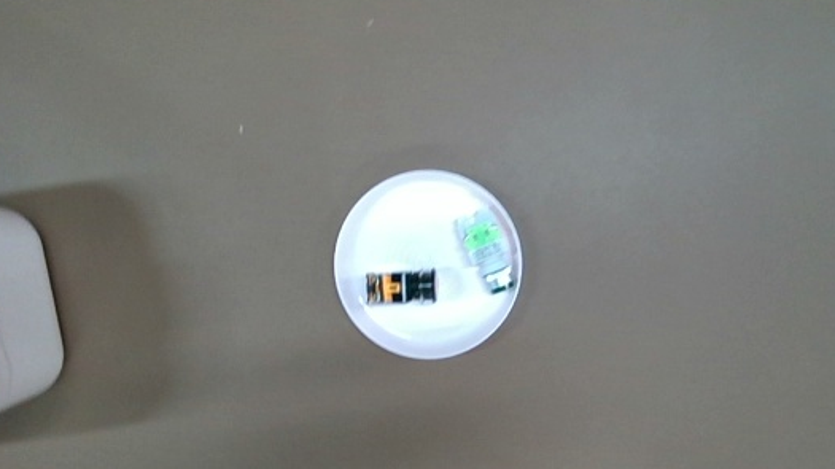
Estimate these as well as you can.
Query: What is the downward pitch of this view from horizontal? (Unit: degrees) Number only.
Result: 83
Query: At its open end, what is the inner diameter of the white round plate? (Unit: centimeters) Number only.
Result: 17.3
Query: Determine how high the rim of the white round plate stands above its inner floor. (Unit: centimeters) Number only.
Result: 1.4
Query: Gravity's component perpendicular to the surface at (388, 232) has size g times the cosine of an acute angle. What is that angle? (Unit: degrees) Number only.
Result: 3
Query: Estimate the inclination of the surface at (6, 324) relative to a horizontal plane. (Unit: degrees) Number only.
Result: 80
